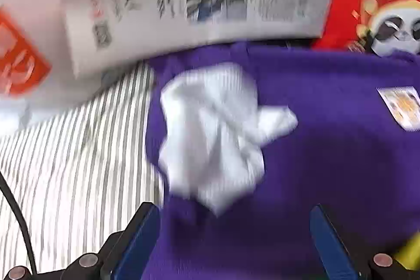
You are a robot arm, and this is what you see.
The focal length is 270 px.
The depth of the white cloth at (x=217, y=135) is 0.203 meters.
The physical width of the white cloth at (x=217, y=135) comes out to 0.103 meters.
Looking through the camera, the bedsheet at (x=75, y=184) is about 0.215 meters away.
